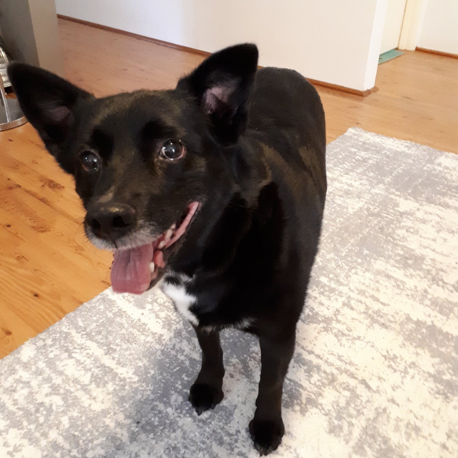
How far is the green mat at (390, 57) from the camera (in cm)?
443.0
